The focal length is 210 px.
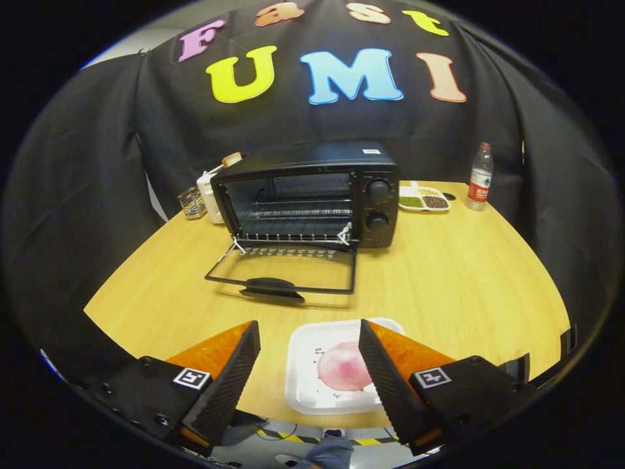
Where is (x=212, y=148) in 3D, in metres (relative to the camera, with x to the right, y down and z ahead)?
(-0.429, -0.428, 0.780)

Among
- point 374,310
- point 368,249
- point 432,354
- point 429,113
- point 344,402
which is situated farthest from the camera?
point 429,113

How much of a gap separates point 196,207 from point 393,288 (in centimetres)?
67.0

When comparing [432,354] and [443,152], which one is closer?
[432,354]

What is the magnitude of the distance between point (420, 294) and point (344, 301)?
0.125m

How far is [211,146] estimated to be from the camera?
0.775m

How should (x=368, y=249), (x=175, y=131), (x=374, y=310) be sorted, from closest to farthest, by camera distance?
(x=374, y=310)
(x=368, y=249)
(x=175, y=131)

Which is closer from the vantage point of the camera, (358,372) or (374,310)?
(358,372)

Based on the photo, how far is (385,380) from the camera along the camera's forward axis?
0.075 m

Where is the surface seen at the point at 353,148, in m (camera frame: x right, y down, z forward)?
(0.086, -0.208, 0.412)

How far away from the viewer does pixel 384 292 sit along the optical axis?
317 mm

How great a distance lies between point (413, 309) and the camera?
0.912 feet

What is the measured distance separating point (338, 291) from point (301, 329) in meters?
0.084

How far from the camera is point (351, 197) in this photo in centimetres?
34.7

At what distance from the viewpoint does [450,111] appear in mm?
555

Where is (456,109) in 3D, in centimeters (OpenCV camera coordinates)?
(55.5, -56.9, 54.2)

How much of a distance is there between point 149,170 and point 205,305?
1.014m

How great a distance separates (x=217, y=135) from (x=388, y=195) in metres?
0.786

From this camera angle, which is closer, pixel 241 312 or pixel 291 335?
pixel 291 335

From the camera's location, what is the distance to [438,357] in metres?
0.077

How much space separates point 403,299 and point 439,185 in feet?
1.712

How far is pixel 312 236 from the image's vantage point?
39.8cm

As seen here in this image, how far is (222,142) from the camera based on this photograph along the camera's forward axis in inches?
30.03
